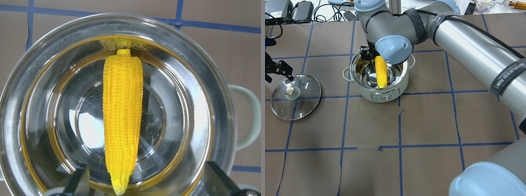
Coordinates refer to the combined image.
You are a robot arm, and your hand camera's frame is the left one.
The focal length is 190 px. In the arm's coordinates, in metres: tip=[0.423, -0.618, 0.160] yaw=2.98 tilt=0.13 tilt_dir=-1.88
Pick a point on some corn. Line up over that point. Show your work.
Corn: at (123, 123)
Spot straight below the gripper: (139, 145)
Offset right in the picture ≈ -0.019 m
Offset up in the picture ≈ 0.030 m
Picture right, in the arm's axes = (cos(yaw), sin(yaw)) = (cos(2.98), sin(2.98)) = (-0.987, 0.161)
Picture up, in the arm's axes = (-sin(yaw), cos(yaw)) = (-0.161, -0.987)
Move = offset right · picture right + offset up · picture up = -0.019 · (-0.987, 0.161) + 0.030 · (-0.161, -0.987) = (0.014, -0.033) m
Target = tip + move = (0.423, -0.618) + (0.014, -0.033) = (0.437, -0.651) m
Distance to move = √(0.014² + (-0.033)²) = 0.036 m
Lined up already (within 0.02 m)? 0.036 ≥ 0.02, so no
